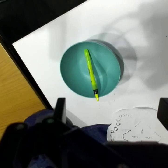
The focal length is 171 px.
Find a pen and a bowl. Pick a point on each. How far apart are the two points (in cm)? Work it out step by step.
Pen: at (91, 71), depth: about 51.2 cm
Bowl: at (72, 70), depth: about 54.0 cm
Gap in the image plane: about 5.8 cm
Depth gap = 54.0 - 51.2 = 2.8 cm
Distance = sqrt(gap in the image plane^2 + depth gap^2) = sqrt(5.8^2 + 2.8^2) = 6.4 cm
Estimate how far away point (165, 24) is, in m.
0.436
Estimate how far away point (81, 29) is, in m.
0.492
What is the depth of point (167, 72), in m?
0.486
